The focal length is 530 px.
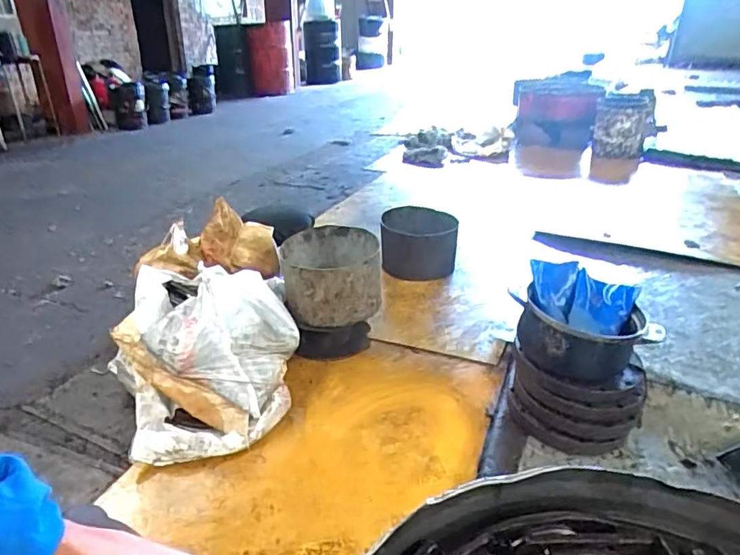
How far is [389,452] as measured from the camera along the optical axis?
118.3 cm

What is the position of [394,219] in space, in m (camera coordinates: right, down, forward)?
(0.083, -0.206, 1.900)

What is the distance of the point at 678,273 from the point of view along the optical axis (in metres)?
1.904

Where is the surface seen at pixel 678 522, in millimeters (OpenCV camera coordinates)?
(327, 262, 595)

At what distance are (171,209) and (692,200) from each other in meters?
2.338

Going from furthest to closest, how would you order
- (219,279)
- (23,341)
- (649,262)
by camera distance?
(649,262) → (23,341) → (219,279)

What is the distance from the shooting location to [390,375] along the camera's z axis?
143.5 cm

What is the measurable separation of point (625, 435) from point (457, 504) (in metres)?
0.702

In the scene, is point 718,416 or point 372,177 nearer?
point 718,416

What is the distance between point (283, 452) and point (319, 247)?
61.5 cm

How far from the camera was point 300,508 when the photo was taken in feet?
3.495

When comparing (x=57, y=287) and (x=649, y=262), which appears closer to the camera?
(x=57, y=287)

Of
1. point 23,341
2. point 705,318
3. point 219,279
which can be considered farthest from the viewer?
point 705,318

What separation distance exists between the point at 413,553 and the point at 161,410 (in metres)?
0.806

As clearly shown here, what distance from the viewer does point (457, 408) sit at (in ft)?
4.334

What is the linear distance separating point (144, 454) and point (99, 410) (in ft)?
0.871

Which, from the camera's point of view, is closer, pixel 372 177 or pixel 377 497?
pixel 377 497

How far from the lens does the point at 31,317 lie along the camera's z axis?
1.619 meters

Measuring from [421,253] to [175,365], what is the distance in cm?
98.8

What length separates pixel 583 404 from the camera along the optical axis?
44.28 inches

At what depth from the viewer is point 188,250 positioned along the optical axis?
1.444 m

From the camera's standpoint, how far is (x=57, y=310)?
5.338 feet

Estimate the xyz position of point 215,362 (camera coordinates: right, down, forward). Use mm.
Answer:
(-364, 199, 1218)
